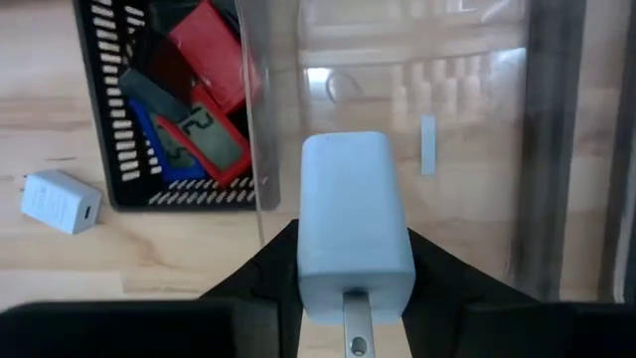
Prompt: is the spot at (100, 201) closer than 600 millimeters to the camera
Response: yep

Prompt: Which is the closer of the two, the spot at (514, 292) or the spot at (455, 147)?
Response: spot at (514, 292)

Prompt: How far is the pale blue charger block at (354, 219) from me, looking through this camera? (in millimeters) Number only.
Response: 81

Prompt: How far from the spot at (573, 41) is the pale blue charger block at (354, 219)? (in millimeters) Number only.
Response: 212

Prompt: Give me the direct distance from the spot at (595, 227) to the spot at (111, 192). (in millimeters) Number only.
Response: 320

